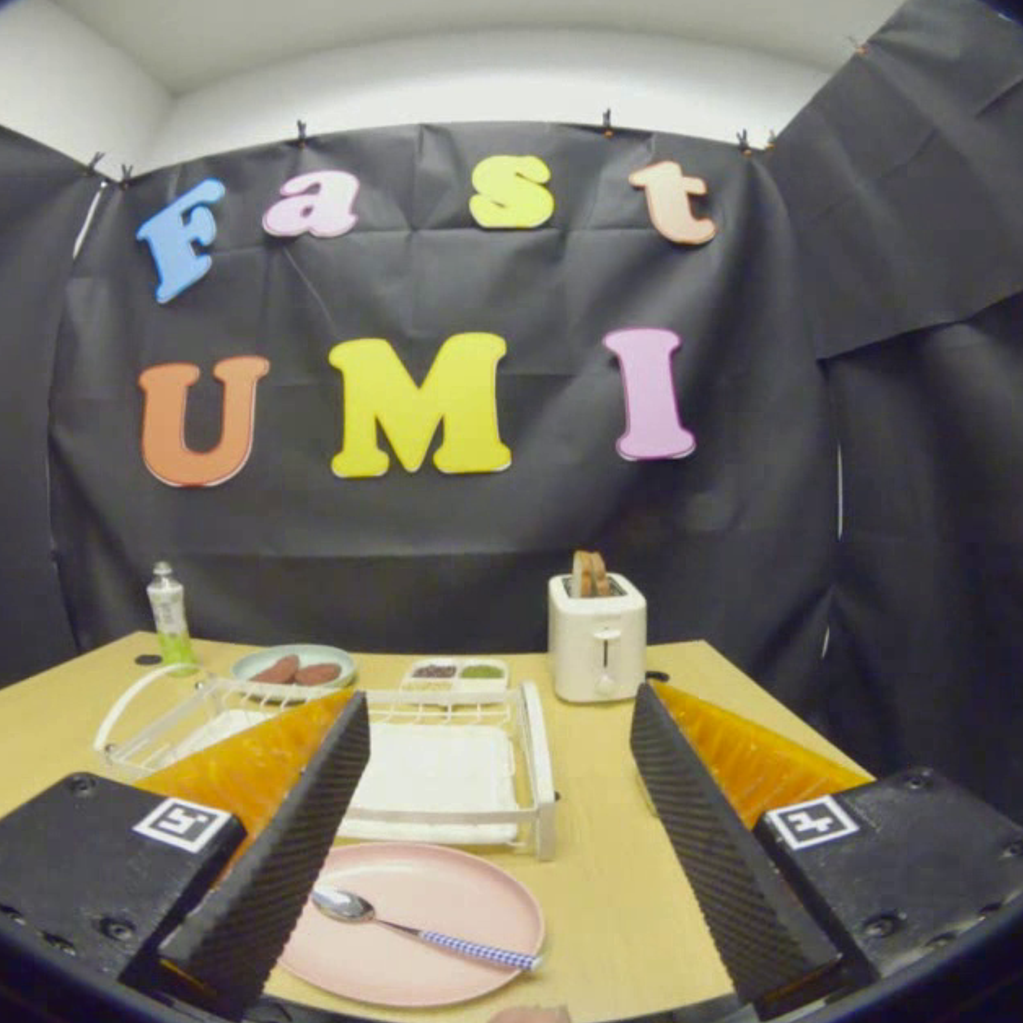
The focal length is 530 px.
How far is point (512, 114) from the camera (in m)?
1.00
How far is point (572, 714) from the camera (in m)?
0.64
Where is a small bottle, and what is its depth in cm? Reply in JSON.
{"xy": [168, 597], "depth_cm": 67.5}
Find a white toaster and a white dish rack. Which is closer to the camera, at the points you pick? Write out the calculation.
White toaster: pixel (595, 626), depth ~ 66.6 cm
White dish rack: pixel (458, 781), depth ~ 46.1 cm
Depths: 46.1 < 66.6
Closer: white dish rack
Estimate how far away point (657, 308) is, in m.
1.01
